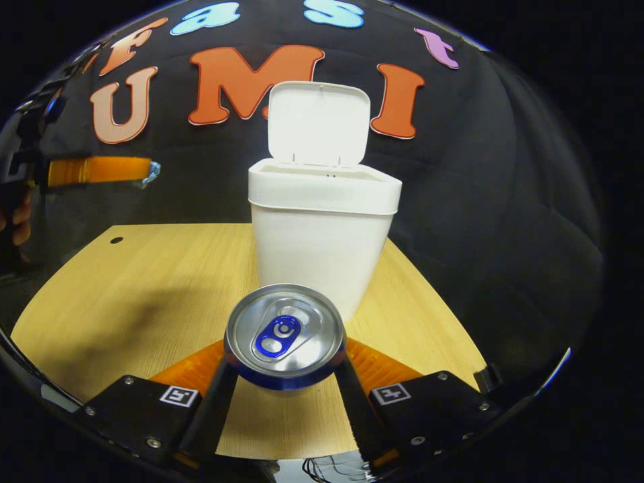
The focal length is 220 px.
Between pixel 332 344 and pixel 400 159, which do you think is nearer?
pixel 332 344

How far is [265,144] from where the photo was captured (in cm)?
53.2

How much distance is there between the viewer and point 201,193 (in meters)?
0.602

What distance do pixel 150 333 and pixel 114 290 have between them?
0.636 ft

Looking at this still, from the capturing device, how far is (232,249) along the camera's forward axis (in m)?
0.554

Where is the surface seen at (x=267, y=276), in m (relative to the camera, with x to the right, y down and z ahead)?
(-0.080, 0.060, 0.309)

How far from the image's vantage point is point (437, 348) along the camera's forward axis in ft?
1.025

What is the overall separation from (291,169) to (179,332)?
39.4 cm

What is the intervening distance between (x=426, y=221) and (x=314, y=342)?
2.598ft

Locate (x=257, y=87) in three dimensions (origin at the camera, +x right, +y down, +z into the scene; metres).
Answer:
(-0.137, -0.458, 0.404)

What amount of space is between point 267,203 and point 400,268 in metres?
0.442

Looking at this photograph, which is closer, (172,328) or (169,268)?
(172,328)

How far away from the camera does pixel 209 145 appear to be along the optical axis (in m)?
0.496

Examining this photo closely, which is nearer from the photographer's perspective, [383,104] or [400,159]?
[383,104]

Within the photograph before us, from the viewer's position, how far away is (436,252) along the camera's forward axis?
0.776 metres

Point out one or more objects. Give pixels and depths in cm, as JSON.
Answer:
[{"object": "pop can", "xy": [285, 335], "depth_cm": 9.5}, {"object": "white bin", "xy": [321, 228], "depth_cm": 26.7}]

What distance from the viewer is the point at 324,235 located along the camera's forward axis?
0.273 meters

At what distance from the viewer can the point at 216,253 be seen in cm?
52.5
